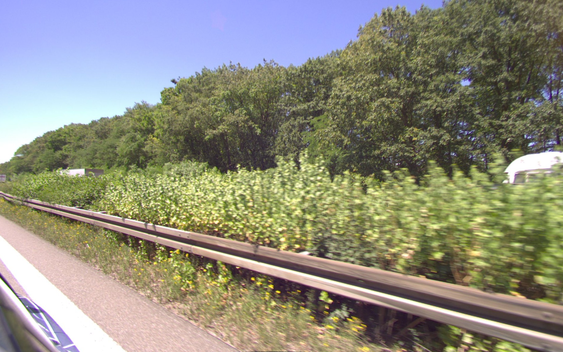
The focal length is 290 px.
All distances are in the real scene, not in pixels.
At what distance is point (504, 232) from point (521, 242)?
0.26 m

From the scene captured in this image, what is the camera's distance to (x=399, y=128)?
2871cm

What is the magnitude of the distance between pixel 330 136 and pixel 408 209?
27.3 meters

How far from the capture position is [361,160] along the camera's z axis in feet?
109

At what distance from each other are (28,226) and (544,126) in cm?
2803

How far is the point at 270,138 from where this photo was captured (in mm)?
49031

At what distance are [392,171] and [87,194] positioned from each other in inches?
1152

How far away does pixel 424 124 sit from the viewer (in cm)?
3696

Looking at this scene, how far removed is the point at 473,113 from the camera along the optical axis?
22541mm

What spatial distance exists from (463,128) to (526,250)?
97.8 feet

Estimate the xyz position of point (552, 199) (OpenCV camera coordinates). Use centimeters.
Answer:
(169, 15, 179)

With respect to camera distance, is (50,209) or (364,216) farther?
(50,209)

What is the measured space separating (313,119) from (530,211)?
3908 centimetres

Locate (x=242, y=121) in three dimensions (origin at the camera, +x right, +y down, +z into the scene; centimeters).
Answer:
(-522, -795, 4418)

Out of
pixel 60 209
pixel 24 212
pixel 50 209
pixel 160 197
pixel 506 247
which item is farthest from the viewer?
pixel 24 212

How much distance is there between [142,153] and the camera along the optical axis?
204 feet

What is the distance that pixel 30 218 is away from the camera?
9734 mm

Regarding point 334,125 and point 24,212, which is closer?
point 24,212

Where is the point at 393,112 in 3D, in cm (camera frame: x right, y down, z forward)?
(982, -511, 2477)

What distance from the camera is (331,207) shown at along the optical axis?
120 inches

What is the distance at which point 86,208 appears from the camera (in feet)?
25.4

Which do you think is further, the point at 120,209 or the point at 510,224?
the point at 120,209

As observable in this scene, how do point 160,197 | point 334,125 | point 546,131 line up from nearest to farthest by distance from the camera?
point 160,197, point 546,131, point 334,125
